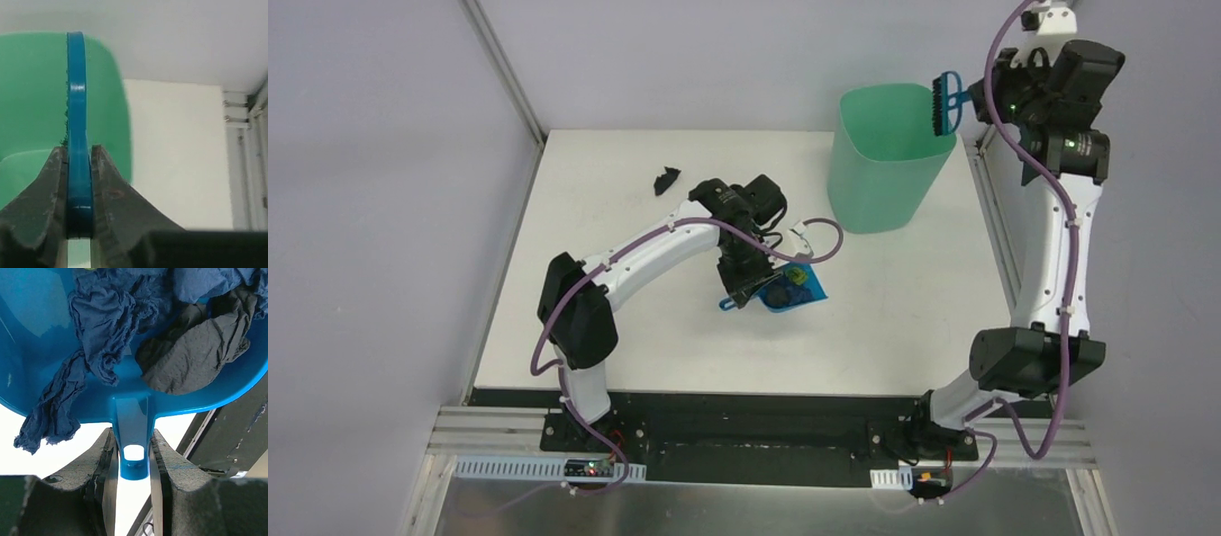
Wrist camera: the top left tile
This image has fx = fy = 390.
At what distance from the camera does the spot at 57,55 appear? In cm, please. 42 centimetres
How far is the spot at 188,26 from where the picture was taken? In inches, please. 22 inches
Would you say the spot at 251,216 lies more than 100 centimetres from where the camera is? Nope
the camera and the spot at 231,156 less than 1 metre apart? Yep
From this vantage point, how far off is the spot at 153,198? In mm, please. 602 millimetres
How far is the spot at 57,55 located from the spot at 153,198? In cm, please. 28 centimetres
